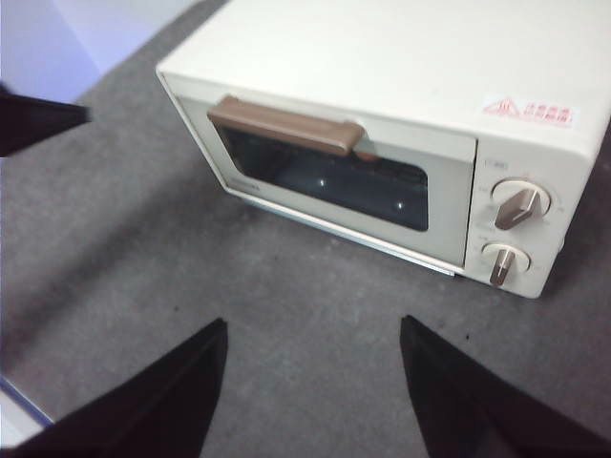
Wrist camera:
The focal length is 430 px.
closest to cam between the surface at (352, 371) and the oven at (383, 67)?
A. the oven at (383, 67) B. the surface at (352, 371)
A. the oven at (383, 67)

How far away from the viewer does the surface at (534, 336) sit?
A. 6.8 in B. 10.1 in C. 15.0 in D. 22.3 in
C. 15.0 in

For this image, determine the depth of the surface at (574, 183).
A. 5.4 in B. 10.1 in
B. 10.1 in

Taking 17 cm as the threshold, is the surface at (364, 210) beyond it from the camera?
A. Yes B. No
A. Yes

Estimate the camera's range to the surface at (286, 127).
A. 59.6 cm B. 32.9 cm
B. 32.9 cm

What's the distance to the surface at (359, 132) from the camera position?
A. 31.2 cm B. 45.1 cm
A. 31.2 cm

